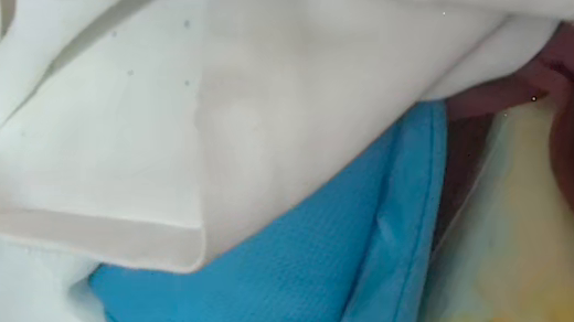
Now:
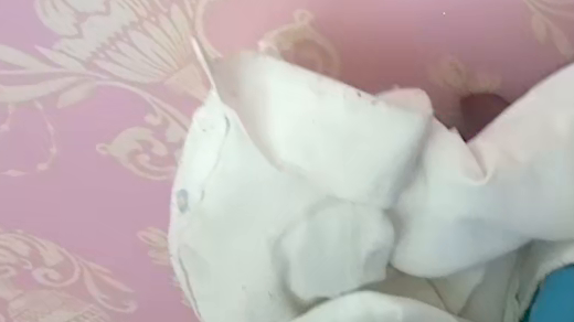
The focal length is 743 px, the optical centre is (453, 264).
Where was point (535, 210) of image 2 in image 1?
out of view
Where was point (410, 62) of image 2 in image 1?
out of view
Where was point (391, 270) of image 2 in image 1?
out of view
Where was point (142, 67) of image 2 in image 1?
out of view
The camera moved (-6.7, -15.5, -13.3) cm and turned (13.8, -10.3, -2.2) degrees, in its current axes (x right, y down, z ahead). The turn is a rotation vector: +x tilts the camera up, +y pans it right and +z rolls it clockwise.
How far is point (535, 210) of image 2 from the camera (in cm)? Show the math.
Match in image 1: out of view, so can't triangulate
Depth ~ 35.2 cm
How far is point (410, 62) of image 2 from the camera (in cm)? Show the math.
Match in image 1: out of view, so can't triangulate
Depth ~ 44.1 cm
